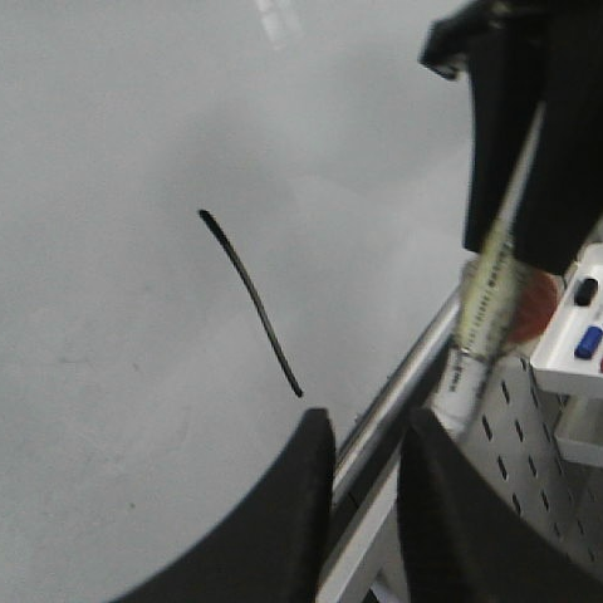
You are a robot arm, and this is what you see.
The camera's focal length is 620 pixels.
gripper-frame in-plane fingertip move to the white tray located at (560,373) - 0.162 m to the right / 0.179 m down
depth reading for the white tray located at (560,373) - 0.505 m
